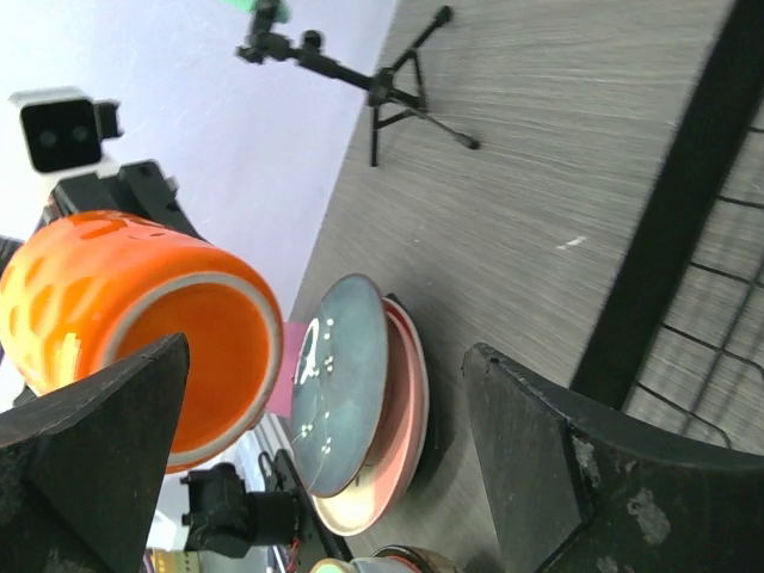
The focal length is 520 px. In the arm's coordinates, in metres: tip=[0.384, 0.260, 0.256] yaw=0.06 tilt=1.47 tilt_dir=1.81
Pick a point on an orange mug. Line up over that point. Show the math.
Orange mug: at (114, 283)
Going straight down, the gripper lands at: (742, 434)
Offset right in the picture ≈ -0.037 m
Offset up in the picture ≈ 0.022 m
Picture right, in the arm's axes = (cos(yaw), sin(yaw)) = (cos(0.06), sin(0.06)) = (0.998, 0.060)
Picture up, in the arm's axes = (-sin(yaw), cos(yaw)) = (-0.060, 0.998)
Move = offset right × picture right + offset up × picture up = -0.037 × (0.998, 0.060) + 0.022 × (-0.060, 0.998) = (-0.038, 0.020) m
Goal = tip + move = (0.384, 0.260) + (-0.038, 0.020) = (0.346, 0.280) m
Distance to move = √((-0.038)² + 0.020²) = 0.043 m
Lined up before moving (within 0.02 m)? 0.043 ≥ 0.02, so no
